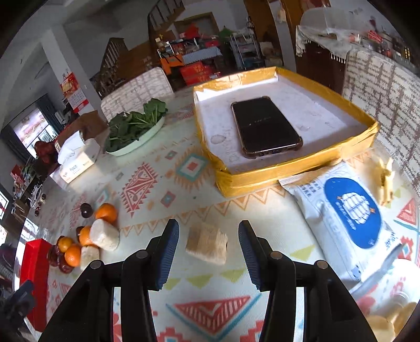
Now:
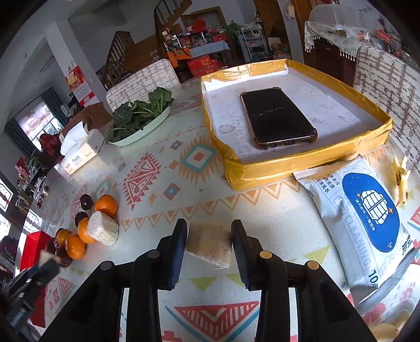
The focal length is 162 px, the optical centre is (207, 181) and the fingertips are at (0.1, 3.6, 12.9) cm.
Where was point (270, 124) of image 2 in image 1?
[258, 134]
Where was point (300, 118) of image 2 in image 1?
[287, 127]
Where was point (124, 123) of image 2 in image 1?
[120, 134]
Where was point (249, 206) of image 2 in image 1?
[239, 211]
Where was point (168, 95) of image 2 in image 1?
[162, 107]
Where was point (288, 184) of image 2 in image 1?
[274, 190]
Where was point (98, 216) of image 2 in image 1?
[100, 223]
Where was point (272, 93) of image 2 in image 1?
[261, 102]
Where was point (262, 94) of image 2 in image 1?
[251, 103]
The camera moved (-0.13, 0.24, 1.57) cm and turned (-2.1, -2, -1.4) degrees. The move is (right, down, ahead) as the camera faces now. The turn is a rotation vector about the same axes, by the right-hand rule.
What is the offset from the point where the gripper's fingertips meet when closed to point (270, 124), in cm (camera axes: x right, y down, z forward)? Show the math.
Same point in image 1: (258, 134)
Lens distortion: too large to triangulate
Estimated depth ≈ 17.9 cm
Right of the camera ≈ 7.8 cm
Down from the camera ≈ -7.0 cm
From the fingertips = (right, down, depth) − fingertips = (7.8, -7.0, 17.9) − (0.1, 3.6, 12.9) = (7.7, -10.6, 5.0) cm
If I closed now, would that point be between the fingertips? no
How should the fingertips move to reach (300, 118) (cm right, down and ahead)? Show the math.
Same point in image 1: (287, 127)
Lens distortion: too large to triangulate
Estimated depth ≈ 16.8 cm
Right of the camera ≈ 11.8 cm
Down from the camera ≈ -7.9 cm
From the fingertips = (right, down, depth) − fingertips = (11.8, -7.9, 16.8) − (0.1, 3.6, 12.9) = (11.7, -11.5, 3.9) cm
If I closed now, would that point be between the fingertips? no
